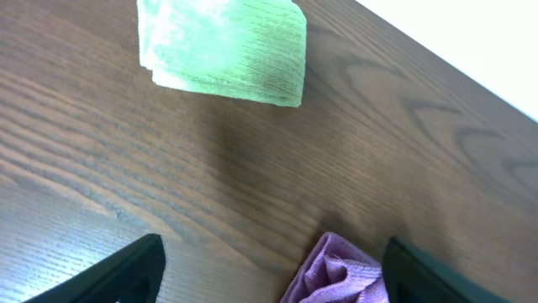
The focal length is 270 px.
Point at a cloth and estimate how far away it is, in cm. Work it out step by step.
Location: (223, 46)
Opposite edges: (139, 53), (304, 53)
Size in the image = 304 - 139 = 165 px
Actual size ≈ 15.6 cm
Depth = focal length * actual size / size in the image = 270 * 15.6 / 165 = 25.5 cm
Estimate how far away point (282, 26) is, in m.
0.271
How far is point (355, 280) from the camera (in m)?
0.226
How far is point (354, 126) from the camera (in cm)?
32.6
